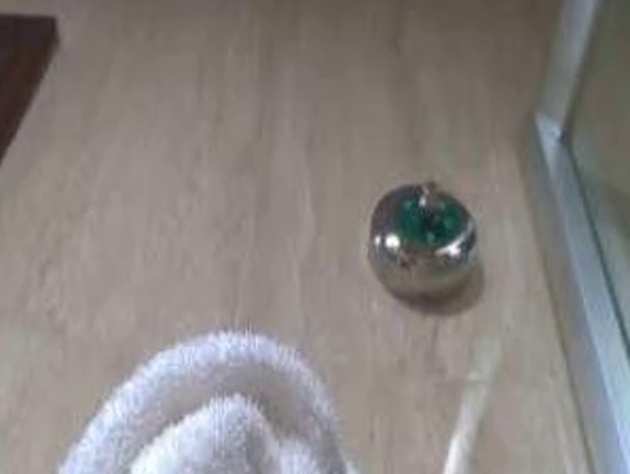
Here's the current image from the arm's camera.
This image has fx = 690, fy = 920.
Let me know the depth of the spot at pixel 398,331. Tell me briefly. 56.3 centimetres from the camera.
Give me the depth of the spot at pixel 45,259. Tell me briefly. 58.7 centimetres, roughly.
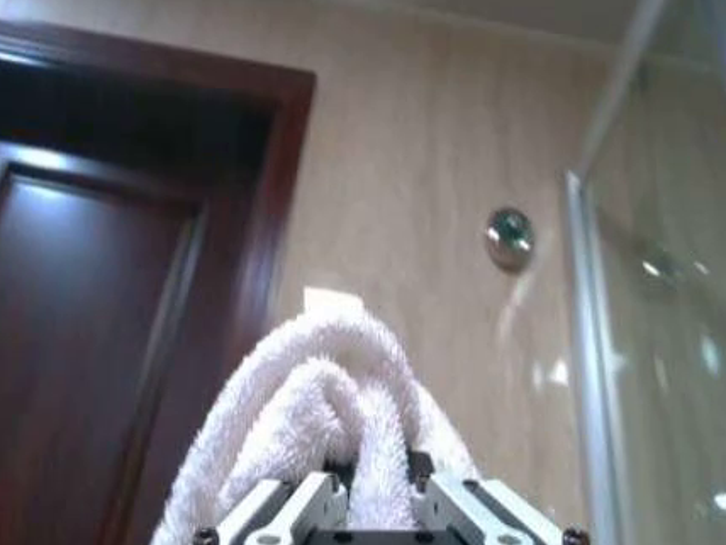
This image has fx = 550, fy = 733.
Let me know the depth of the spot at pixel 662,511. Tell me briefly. 73.6 centimetres from the camera.
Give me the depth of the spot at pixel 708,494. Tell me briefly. 65.4 centimetres, roughly.
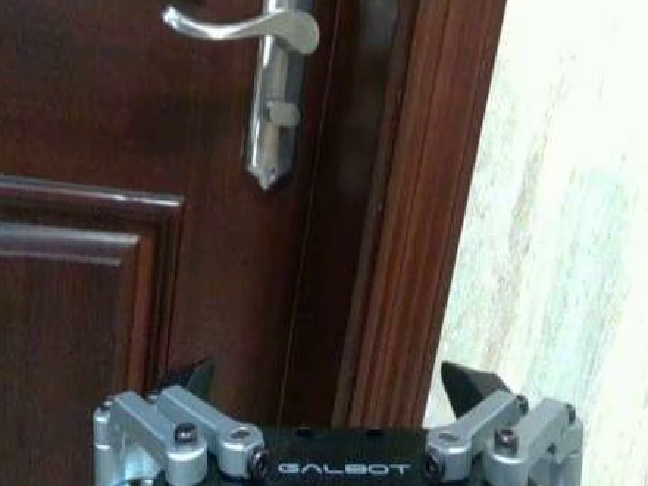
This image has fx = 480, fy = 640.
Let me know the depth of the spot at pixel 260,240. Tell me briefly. 44.1 centimetres from the camera.
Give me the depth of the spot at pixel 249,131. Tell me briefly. 41.0 centimetres, roughly.
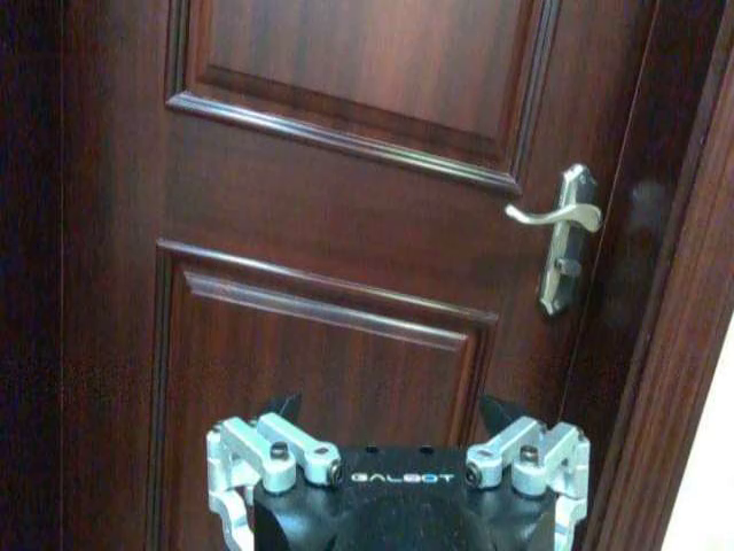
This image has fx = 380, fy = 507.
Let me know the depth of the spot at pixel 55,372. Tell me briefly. 47.0 centimetres from the camera.
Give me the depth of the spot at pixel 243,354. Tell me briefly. 50.2 centimetres, roughly.
